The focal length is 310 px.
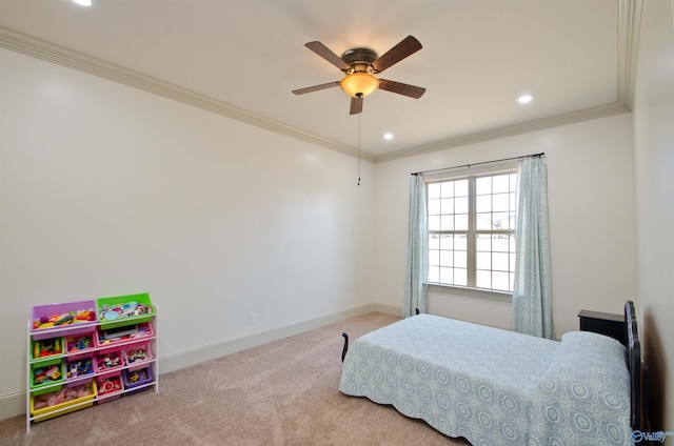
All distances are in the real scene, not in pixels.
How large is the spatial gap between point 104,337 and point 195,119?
2231mm

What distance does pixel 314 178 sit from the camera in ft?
14.9

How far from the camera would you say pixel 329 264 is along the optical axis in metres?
4.71

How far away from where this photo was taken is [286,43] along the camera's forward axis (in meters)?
2.35

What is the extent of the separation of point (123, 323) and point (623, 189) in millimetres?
5123

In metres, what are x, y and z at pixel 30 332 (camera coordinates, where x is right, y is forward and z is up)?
(-2.19, 2.18, -0.79)

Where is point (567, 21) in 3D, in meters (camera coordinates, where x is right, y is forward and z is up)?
(1.57, 2.08, 1.37)

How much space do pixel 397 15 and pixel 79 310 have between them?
3.34 metres

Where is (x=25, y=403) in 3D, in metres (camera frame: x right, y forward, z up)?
(-2.35, 2.31, -1.37)

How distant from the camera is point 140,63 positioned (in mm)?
2658

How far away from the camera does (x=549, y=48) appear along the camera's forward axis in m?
2.38

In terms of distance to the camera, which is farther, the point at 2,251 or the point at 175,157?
the point at 175,157

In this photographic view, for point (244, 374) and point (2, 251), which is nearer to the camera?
point (2, 251)

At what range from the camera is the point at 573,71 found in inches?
106

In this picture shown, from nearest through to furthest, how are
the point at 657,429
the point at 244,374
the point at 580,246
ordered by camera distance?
the point at 657,429, the point at 244,374, the point at 580,246

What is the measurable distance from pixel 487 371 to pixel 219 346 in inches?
106

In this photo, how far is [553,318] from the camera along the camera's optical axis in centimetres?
369

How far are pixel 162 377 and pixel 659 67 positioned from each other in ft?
13.5

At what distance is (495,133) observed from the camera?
4.21m

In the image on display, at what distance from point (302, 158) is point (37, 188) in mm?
2801

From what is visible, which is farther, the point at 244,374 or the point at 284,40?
the point at 244,374

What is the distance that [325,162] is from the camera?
4723 mm

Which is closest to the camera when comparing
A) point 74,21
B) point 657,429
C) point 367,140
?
point 657,429
